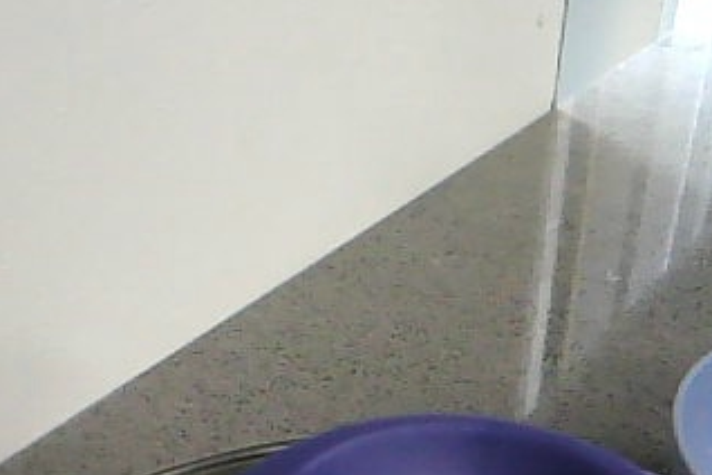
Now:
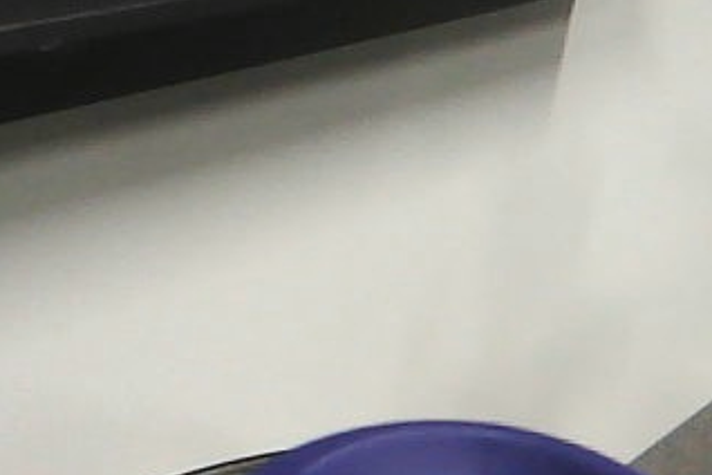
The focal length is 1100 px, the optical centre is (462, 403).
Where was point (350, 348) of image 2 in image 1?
out of view
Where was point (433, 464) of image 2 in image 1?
moved
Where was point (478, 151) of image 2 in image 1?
out of view
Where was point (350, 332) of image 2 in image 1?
out of view
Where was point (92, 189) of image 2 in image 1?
out of view
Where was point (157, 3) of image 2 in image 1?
out of view
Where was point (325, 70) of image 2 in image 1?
out of view
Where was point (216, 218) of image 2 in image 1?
out of view
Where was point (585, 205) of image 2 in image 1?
out of view
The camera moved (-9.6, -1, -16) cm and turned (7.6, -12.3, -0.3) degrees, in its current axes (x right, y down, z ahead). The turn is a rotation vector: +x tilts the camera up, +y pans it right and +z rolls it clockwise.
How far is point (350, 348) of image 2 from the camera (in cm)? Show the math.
In image 1: out of view, so can't triangulate
Depth by eye ≈ 46.7 cm
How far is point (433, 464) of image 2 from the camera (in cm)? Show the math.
In image 1: it moved, so can't triangulate
Depth by eye ≈ 13.2 cm
